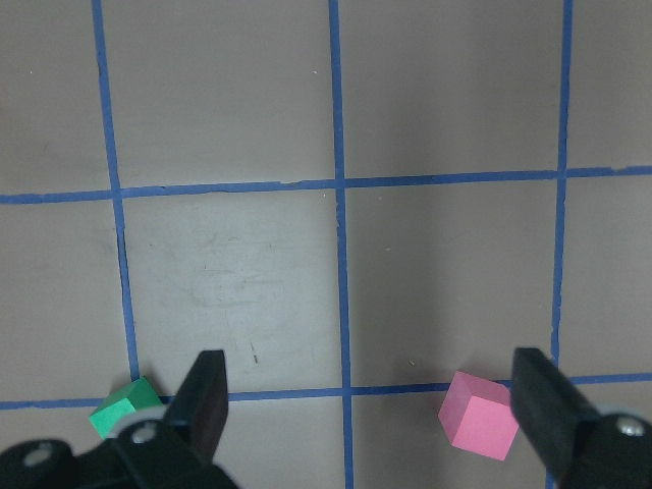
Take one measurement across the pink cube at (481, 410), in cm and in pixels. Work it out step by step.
True size ≈ 8.0 cm
Endpoints: (468, 451), (491, 381)
Size in the image = √((491 - 468)² + (451 - 381)²) = 74 px
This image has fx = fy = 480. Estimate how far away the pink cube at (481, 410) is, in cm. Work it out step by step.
Depth = focal length · true size / size in the image = 480 · 8.0 / 74 = 51.9 cm
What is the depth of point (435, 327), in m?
0.535
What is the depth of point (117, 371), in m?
0.537
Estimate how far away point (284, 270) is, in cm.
52.3
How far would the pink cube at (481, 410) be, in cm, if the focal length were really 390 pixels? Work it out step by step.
Depth = focal length · true size / size in the image = 390 · 8.0 / 74 = 42.2 cm
